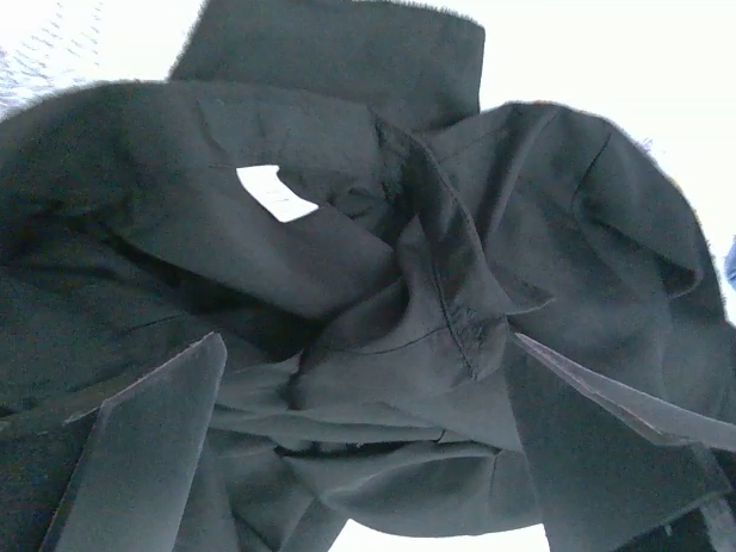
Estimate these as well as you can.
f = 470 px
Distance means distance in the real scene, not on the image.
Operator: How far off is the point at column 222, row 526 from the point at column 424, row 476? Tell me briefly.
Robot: That's roughly 0.115 m.
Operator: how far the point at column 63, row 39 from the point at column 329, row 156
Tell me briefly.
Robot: roughly 0.148 m
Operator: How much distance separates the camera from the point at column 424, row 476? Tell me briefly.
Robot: It's roughly 0.269 m from the lens.
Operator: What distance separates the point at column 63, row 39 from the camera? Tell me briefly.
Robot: Roughly 0.238 m from the viewpoint.
